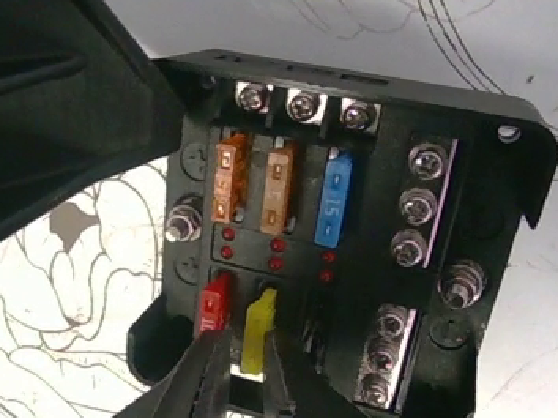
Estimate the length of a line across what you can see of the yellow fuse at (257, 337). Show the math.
Real size ≈ 2.1 cm
Edges: (253, 372), (263, 290)
Apparent size = √((263 - 253)² + (372 - 290)²) = 83 px
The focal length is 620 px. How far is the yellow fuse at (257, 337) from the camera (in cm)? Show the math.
Distance from the camera = focal length · real size / apparent size = 620 · 2.1 / 83 = 15.7 cm
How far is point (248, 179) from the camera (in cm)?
14.7
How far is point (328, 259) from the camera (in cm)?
14.9
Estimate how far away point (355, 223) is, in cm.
14.4
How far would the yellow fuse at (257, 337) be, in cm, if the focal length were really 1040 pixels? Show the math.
Distance from the camera = focal length · real size / apparent size = 1040 · 2.1 / 83 = 26.3 cm
